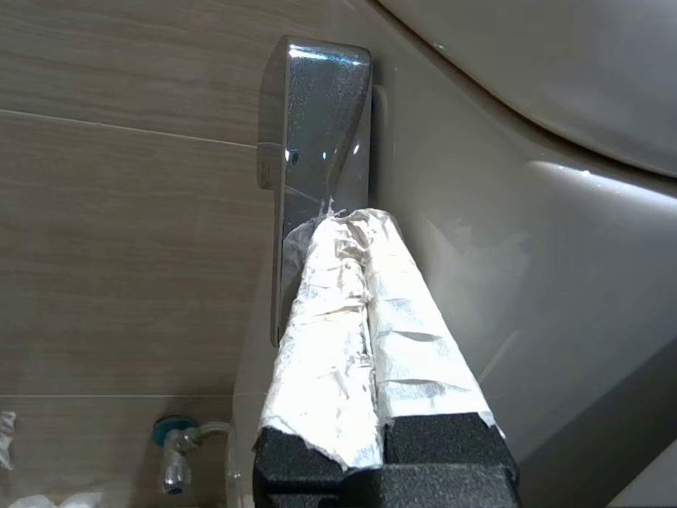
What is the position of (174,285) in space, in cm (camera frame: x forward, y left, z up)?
(45.4, 15.8, -3.0)

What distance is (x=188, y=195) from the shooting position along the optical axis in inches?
15.12

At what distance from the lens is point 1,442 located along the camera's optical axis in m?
0.56

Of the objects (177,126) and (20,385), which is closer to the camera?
(177,126)

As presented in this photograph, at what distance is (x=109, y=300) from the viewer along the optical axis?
1.455 feet

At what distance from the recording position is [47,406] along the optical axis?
53.7 cm

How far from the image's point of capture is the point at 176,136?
1.123 feet

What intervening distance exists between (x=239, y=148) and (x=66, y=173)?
0.416 ft

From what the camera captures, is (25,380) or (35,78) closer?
(35,78)

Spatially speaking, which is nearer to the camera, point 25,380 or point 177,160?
point 177,160

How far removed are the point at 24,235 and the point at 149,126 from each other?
144 mm

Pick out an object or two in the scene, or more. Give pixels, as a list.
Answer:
- chrome flush lever [315,133]

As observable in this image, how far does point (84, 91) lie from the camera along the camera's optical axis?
30.1 cm

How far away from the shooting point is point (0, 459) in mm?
573

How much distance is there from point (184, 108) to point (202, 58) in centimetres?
3.8

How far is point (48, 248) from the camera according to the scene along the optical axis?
381mm

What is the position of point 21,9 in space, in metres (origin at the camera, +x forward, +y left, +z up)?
(0.258, 0.178, 0.138)

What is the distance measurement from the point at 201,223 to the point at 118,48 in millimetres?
159
